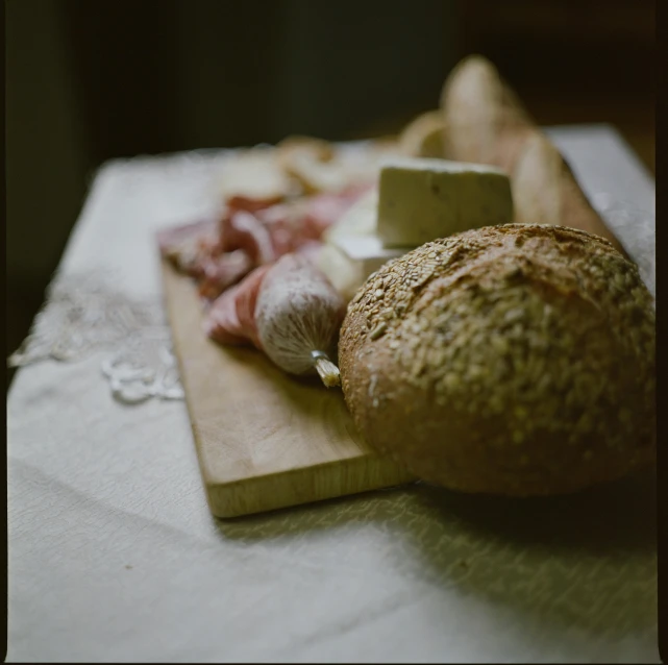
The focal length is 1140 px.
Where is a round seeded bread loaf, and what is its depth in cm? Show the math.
Pixel: (504, 362)
Edges: (339, 349), (654, 371)
Size in the image = √((654 - 339)² + (371 - 349)²) = 316 px
Physical size ≈ 18.5 cm
Depth = focal length · physical size / size in the image = 1140 · 18.5 / 316 = 66.7 cm
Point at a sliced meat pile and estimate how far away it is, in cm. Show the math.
Pixel: (248, 252)
Edges: (198, 290), (367, 186)
Size in the image = √((367 - 198)² + (290 - 186)²) = 198 px
Physical size ≈ 17.2 cm
Depth = focal length · physical size / size in the image = 1140 · 17.2 / 198 = 99.0 cm
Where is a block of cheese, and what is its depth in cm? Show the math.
Pixel: (439, 199)
Edges: (378, 206), (510, 192)
Size in the image = √((510 - 378)² + (206 - 192)²) = 133 px
Physical size ≈ 10.0 cm
Depth = focal length · physical size / size in the image = 1140 · 10.0 / 133 = 85.7 cm
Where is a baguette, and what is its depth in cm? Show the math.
Pixel: (514, 149)
Edges: (449, 76), (622, 253)
Size in the image = √((622 - 449)² + (253 - 76)²) = 248 px
Physical size ≈ 22.5 cm
Depth = focal length · physical size / size in the image = 1140 · 22.5 / 248 = 103.4 cm
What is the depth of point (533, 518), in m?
0.71
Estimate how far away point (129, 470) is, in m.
0.77
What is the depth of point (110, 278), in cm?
104.2
